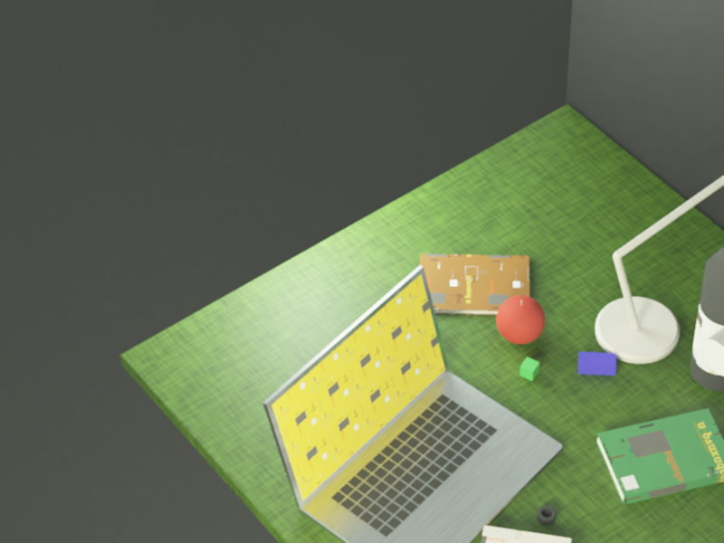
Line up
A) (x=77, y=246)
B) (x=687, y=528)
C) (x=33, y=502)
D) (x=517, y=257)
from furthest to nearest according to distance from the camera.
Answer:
(x=77, y=246) > (x=33, y=502) > (x=517, y=257) > (x=687, y=528)

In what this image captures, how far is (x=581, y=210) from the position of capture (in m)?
3.475

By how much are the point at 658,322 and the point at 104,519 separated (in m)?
1.385

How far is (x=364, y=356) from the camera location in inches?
120.32

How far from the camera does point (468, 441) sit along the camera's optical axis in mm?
3130

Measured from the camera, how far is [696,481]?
306.2cm

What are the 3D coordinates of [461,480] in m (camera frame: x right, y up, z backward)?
(0.151, -0.317, -3.081)

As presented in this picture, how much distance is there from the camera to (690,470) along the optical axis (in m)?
3.073

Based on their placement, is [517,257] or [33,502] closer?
[517,257]

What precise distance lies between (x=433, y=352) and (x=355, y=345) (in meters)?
0.192

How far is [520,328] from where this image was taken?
322.6 centimetres

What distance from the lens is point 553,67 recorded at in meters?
5.021

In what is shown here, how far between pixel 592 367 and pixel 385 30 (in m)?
2.082

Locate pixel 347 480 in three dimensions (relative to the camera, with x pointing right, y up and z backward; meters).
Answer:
(-0.021, -0.317, -3.087)

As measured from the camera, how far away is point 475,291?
3.342 meters

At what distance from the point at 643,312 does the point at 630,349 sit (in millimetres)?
83

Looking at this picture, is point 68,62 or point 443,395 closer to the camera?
point 443,395
